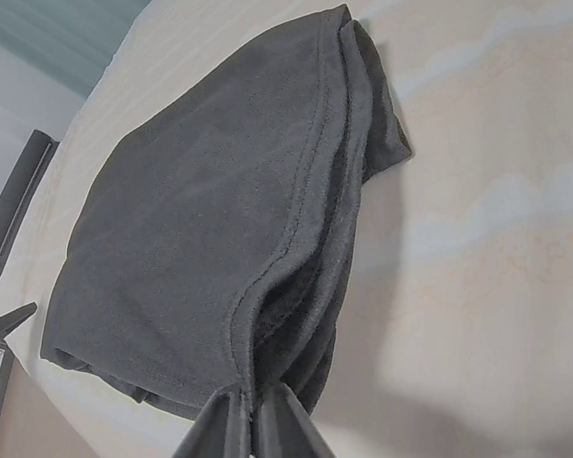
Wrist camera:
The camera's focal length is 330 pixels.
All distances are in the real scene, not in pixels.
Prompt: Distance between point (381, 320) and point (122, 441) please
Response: around 169 mm

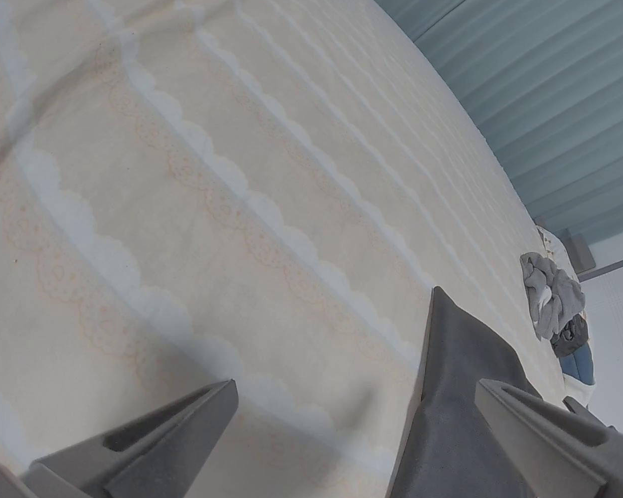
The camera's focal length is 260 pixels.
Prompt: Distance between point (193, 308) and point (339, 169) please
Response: around 153 mm

